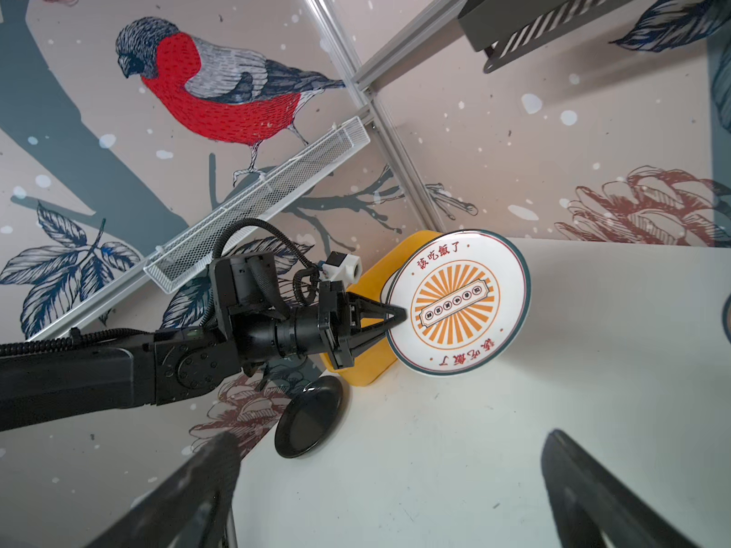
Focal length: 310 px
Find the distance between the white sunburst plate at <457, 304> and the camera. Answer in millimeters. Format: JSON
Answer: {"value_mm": 367}
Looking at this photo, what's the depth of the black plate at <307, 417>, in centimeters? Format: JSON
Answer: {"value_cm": 59.6}
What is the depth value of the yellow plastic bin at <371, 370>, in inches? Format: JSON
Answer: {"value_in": 21.6}
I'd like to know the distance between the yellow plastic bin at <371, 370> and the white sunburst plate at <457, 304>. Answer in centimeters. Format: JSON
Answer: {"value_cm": 24.2}
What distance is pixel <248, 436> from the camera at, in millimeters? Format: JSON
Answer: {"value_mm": 700}
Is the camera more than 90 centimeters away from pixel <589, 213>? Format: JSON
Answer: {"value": false}
